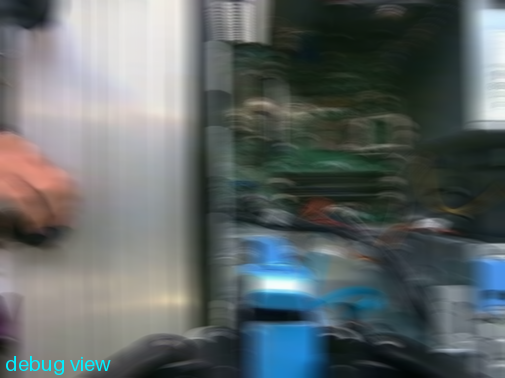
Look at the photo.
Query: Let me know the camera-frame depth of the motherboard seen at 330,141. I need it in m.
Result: ~0.426 m
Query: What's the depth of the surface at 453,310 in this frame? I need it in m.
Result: ~0.281 m
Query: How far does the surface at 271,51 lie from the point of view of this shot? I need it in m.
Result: ~0.429 m
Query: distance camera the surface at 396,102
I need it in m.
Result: ~0.426 m
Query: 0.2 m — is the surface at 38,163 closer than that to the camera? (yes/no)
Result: no
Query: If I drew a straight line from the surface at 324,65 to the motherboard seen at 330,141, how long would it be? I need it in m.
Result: ~0.107 m
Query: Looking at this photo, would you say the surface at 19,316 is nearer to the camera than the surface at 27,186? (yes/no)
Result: no
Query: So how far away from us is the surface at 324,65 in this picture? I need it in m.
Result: ~0.430 m
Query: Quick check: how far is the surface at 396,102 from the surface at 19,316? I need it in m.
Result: ~0.606 m
